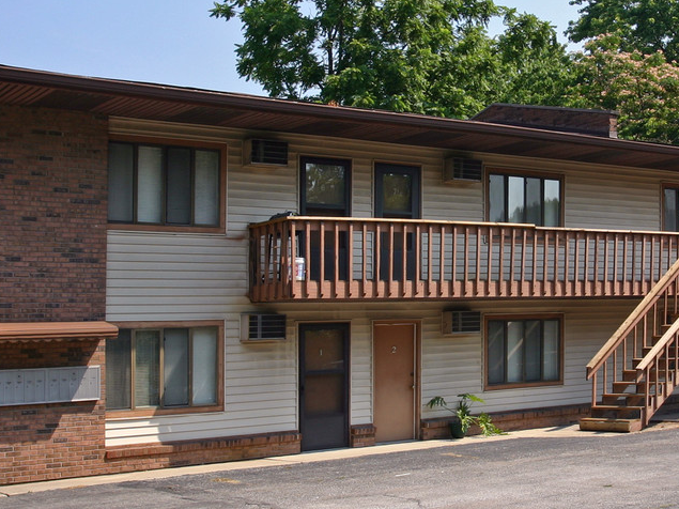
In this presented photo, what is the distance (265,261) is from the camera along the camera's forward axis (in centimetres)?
1632

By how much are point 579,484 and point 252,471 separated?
4.92 meters

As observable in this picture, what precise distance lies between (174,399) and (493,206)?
7.00 meters

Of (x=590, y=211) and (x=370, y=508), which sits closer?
(x=370, y=508)

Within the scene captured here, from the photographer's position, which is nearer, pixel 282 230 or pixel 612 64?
pixel 282 230

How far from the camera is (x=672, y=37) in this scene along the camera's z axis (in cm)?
4408

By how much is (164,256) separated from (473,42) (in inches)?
814

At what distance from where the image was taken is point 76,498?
42.8 ft

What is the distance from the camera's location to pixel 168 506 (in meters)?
12.2

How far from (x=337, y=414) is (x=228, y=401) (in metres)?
2.11

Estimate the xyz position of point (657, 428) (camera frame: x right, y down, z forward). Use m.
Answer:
(5.52, 3.03, 18.23)

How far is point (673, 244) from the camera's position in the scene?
20591 millimetres

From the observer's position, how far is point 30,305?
14929 millimetres

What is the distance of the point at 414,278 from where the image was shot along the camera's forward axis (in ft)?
55.3

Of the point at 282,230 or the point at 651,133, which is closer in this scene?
the point at 282,230

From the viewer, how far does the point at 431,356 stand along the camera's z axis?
61.3 feet

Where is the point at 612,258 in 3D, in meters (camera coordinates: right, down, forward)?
(5.07, 0.07, 19.58)

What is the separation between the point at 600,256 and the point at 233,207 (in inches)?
277

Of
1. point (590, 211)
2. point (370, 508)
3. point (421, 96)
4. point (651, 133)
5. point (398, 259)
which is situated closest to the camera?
point (370, 508)

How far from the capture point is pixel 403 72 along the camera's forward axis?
31989 millimetres

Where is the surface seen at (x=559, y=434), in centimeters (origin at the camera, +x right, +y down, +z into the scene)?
(381, 312, 1828)

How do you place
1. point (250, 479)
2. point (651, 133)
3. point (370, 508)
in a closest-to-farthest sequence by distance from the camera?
point (370, 508) < point (250, 479) < point (651, 133)

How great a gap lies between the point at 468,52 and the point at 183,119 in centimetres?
1990
